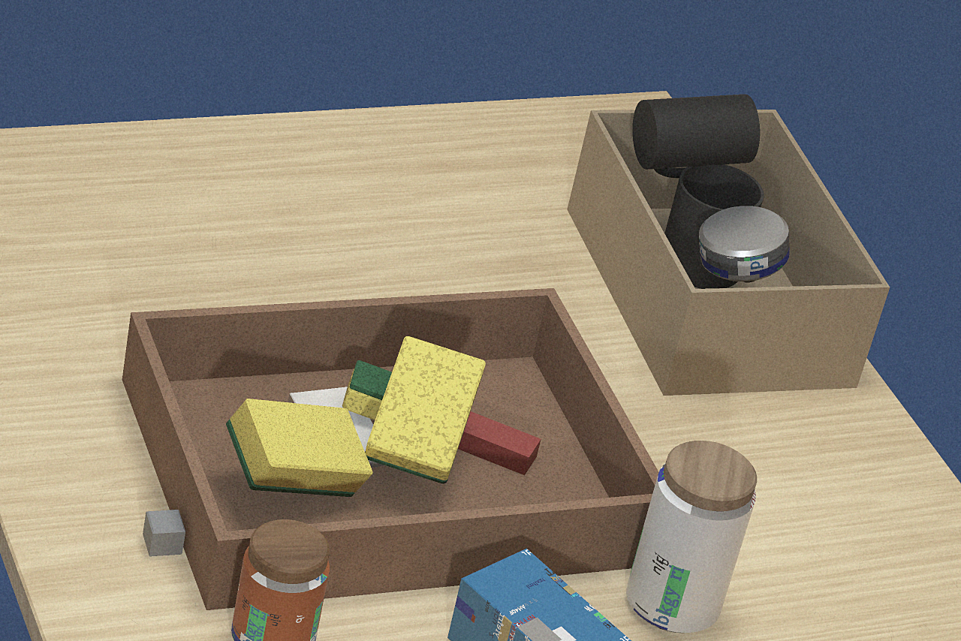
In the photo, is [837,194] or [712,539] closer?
[712,539]

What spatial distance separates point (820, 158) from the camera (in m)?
4.805

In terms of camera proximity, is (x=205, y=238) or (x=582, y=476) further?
(x=205, y=238)

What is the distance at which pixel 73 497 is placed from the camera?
2.328 metres

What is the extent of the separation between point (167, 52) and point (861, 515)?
245.0 centimetres

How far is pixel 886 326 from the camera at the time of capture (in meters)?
4.427

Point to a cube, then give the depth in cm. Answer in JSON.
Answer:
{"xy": [164, 533], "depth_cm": 227.3}

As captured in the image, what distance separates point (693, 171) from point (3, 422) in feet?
2.462

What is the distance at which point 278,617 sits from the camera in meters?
2.175

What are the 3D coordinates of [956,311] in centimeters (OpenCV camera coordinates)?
(77.0, -1.5, 450.0)

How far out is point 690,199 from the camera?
106.05 inches

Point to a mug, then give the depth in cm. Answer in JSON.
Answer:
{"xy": [695, 132], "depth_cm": 267.0}

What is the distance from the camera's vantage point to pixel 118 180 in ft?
8.900

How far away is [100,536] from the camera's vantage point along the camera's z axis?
90.38 inches

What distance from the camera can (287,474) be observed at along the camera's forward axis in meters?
2.310

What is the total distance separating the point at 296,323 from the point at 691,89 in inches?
99.57

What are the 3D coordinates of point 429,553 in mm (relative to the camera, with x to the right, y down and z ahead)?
(-42, 192, 2291)

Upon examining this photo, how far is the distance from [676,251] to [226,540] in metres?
0.698

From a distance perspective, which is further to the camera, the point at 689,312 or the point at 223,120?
the point at 223,120
